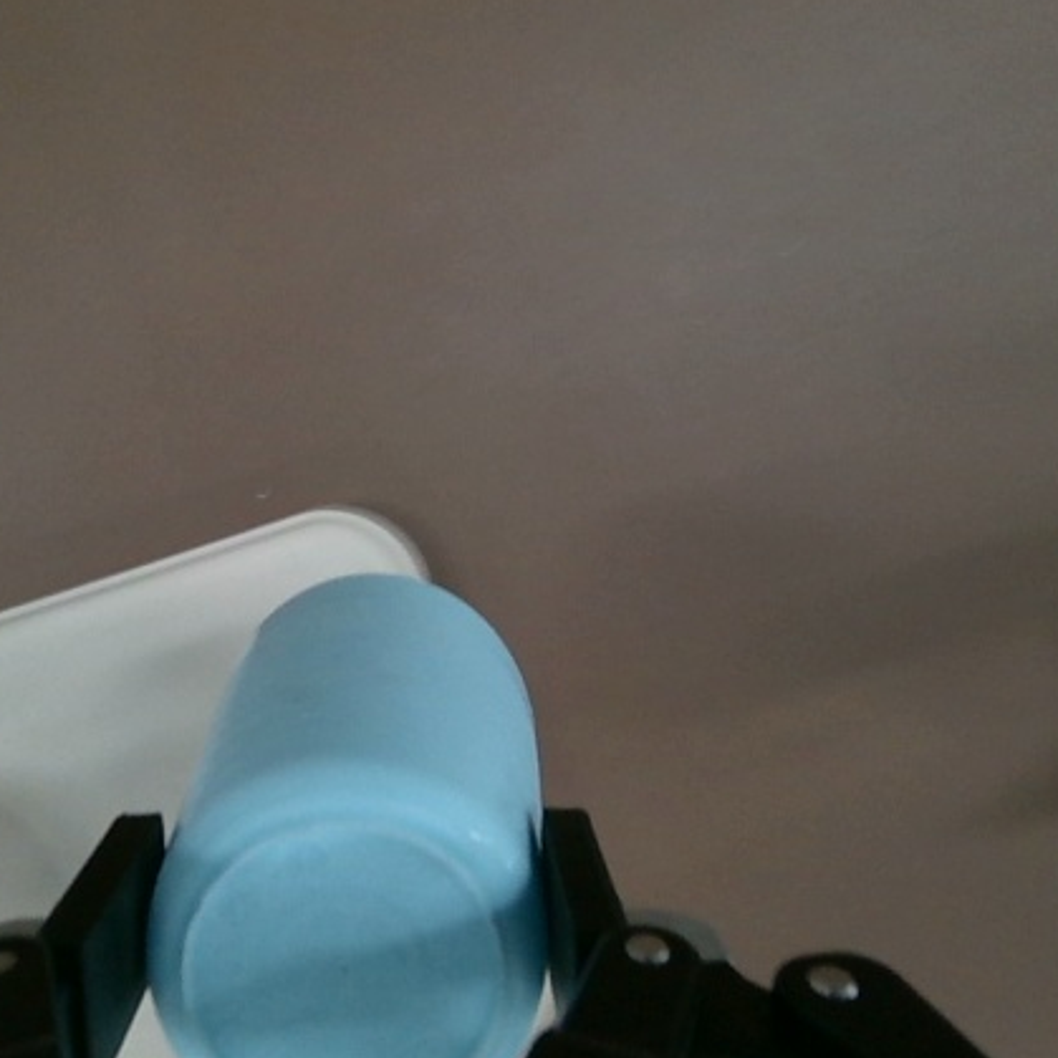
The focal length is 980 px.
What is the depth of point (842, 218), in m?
0.355
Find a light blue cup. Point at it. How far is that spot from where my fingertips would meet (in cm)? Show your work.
Where the fingertips would meet: pixel (353, 855), depth ~ 16.4 cm
Light blue cup: pixel (347, 927), depth ~ 12.6 cm
Forward = object depth - fingertip depth = 12.6 - 16.4 = -3.8 cm
Right of the fingertips ~ 0.2 cm
Down from the fingertips ~ -0.5 cm
Total distance = sqrt(forward**2 + right**2 + down**2) = sqrt((-3.8)**2 + 0.2**2 + (-0.5)**2) = 3.8 cm
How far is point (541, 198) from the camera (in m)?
0.353
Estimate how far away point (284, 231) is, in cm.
35.2
